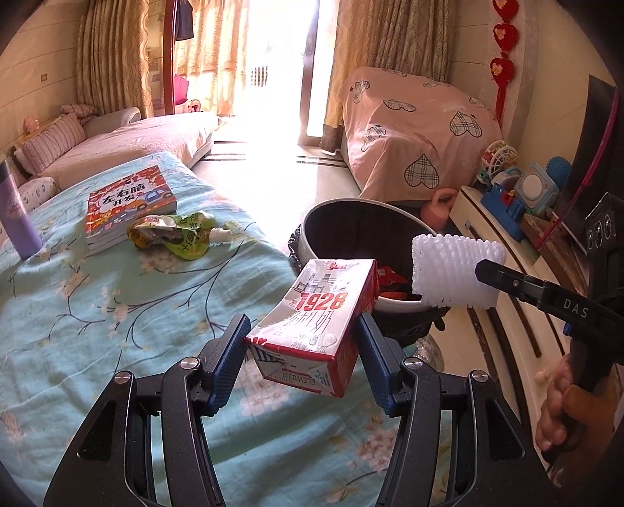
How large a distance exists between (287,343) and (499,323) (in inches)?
42.41

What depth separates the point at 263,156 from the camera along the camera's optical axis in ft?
6.12

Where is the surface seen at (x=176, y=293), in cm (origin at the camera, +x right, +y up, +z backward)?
(-13.5, -4.1, -23.6)

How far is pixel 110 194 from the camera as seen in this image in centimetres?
32.5

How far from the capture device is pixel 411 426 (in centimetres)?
4.8

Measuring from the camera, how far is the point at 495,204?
80.8 cm

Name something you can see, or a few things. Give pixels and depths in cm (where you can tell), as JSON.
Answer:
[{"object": "purple bottle", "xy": [18, 211]}, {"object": "crumpled green drink pouch", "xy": [172, 234], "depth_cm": 27.7}, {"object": "blue flowered cloth", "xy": [98, 312], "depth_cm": 20.0}, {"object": "cream cabinet", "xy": [503, 312], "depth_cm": 70.0}, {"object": "sofa", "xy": [129, 144], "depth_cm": 99.8}, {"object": "red picture book", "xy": [129, 203], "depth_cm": 31.0}]

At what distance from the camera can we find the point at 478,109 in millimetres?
917

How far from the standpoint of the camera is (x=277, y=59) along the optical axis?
8.006 ft

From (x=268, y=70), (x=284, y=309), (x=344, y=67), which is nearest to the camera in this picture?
(x=284, y=309)

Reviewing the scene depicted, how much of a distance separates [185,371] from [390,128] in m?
1.37

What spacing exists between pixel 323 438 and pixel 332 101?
2074 millimetres

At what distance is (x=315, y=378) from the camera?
97mm

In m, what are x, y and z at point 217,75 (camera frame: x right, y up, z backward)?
(-1.165, 2.528, -2.518)

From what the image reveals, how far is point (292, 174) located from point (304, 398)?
1.62m

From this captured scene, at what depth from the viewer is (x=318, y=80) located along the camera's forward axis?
170.6 cm

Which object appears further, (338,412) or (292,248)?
(292,248)

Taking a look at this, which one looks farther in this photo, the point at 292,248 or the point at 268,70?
the point at 268,70
